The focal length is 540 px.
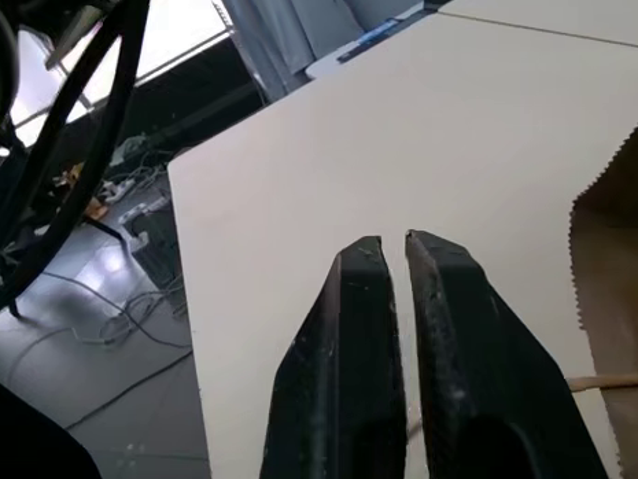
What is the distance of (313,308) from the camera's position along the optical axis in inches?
3.01

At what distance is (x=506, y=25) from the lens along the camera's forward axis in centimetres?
51.3

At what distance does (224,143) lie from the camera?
66.0 centimetres

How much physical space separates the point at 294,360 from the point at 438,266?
0.03 meters

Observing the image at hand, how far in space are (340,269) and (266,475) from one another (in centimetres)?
2.9

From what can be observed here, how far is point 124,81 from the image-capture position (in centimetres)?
15.3

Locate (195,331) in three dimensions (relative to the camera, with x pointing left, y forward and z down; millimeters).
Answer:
(84, 377, 62)

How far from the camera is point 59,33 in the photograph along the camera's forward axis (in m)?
0.17

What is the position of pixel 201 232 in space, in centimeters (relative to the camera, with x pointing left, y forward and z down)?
(10.5, 48.9, -0.6)

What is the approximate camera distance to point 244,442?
0.927 feet

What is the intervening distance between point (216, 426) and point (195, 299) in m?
0.12

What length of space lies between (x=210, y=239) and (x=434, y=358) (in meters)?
0.41

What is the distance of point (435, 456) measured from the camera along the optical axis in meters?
0.07

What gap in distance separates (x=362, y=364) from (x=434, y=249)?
2.8 cm

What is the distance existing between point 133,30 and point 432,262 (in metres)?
0.12

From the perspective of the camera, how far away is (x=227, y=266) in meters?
0.42

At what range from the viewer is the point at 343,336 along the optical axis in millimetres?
66

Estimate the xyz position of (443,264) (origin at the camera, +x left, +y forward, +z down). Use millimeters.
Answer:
(-18, 79, 4)
